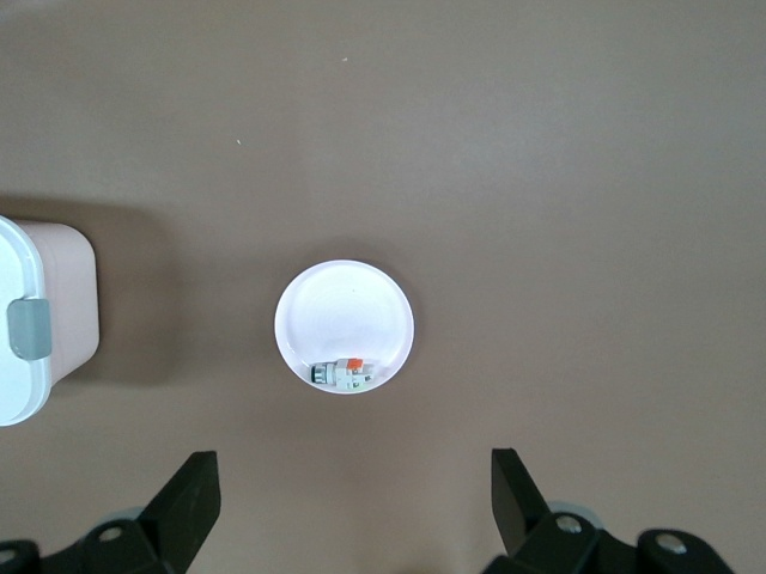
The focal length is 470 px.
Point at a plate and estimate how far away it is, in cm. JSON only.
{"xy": [341, 310], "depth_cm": 62.3}
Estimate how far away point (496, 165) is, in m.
0.583
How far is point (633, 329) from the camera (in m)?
0.619
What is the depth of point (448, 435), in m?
0.659
